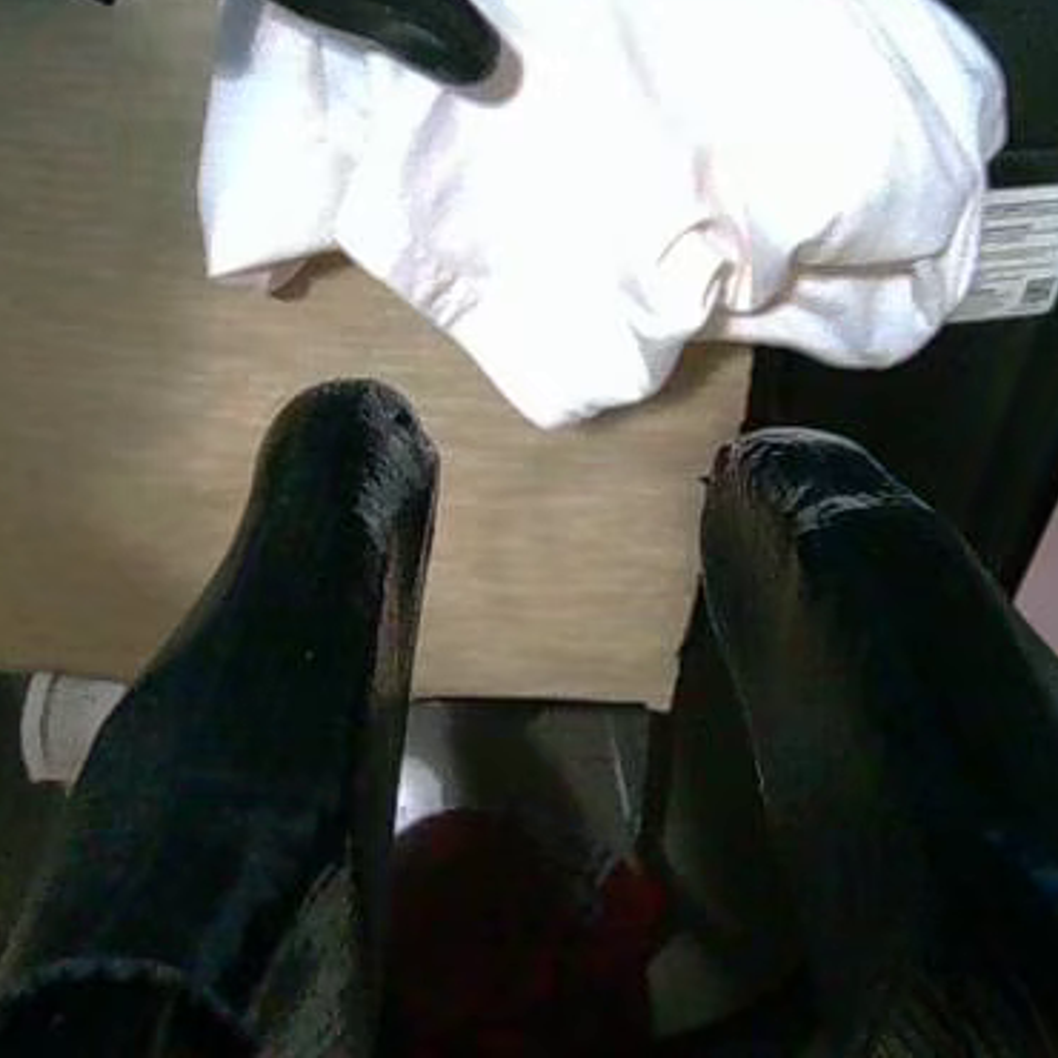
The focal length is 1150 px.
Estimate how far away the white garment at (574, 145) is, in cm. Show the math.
Real size ~ 19.5 cm
Opposite edges: (216, 78), (975, 221)
Size in pixels = sqrt((975 - 216)**2 + (221 - 78)**2) = 772 px
Depth = focal length * real size / size in pixels = 1150 * 19.5 / 772 = 29.0 cm
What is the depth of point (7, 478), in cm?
39.3
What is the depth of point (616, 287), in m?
0.28
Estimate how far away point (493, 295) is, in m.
0.29
